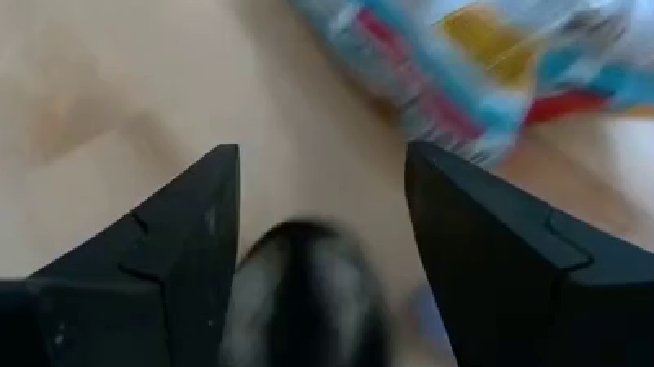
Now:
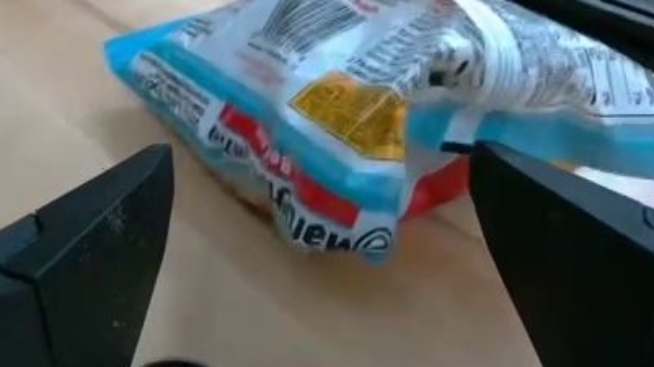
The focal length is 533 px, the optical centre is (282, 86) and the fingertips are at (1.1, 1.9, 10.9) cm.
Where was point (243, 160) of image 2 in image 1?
[377, 63]
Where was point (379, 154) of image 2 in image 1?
[512, 87]
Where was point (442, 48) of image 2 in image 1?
[590, 2]
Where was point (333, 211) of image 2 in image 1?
[461, 125]
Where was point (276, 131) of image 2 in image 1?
[415, 46]
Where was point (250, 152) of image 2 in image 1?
[385, 58]
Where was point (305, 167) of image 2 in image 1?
[439, 85]
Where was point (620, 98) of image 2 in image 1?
out of view
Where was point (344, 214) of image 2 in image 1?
[470, 131]
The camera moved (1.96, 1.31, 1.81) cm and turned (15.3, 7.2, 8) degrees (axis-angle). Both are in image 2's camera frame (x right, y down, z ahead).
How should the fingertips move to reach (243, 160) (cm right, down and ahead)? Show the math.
Same point in image 1: (377, 63)
Lens distortion: small
Corrected for the turn = (377, 63) rotated by (-15.3, -7.2, -8) degrees = (316, 198)
Disparity in x = 316 − 243 = 73 px
Pixels from centre = 316 − 282 = 34 px
Depth = (focal length × move right − pixels from centre × move ahead) / disparity = (533 × 1.96 − 34 × 1.81) / 73 = (1044.68 − 61.54) / 73 = 983.14 / 73 = 13.5 cm
Right of the camera = (x − centre x) × depth / focal length = (243 − 282) × 13.5 / 533 = -1.0 cm
Down from the camera = (y − centre y) × depth / focal length = (160 − 86) × 13.5 / 533 = 1.9 cm
Offset = (right, down, depth) − fingertips = (-1.0, 1.9, 13.5) − (1.1, 1.9, 10.9) = (-2.1, 0.0, 2.6) cm
Between the fingers? no
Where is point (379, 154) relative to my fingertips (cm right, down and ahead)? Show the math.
Same point in image 1: (512, 87)
Lens distortion: small
Corrected for the turn = (512, 87) rotated by (-15.3, -7.2, -8) degrees = (449, 202)
Disparity in x = 449 − 379 = 70 px
Pixels from centre = 449 − 282 = 167 px
Depth = (focal length × move right − pixels from centre × move ahead) / disparity = (533 × 1.96 − 167 × 1.81) / 70 = (1044.68 − 302.27) / 70 = 742.41 / 70 = 10.6 cm
Right of the camera = (x − centre x) × depth / focal length = (379 − 282) × 10.6 / 533 = 1.9 cm
Down from the camera = (y − centre y) × depth / focal length = (154 − 86) × 10.6 / 533 = 1.4 cm
Offset = (right, down, depth) − fingertips = (1.9, 1.4, 10.6) − (1.1, 1.9, 10.9) = (0.8, -0.5, -0.3) cm
Between the fingers? yes
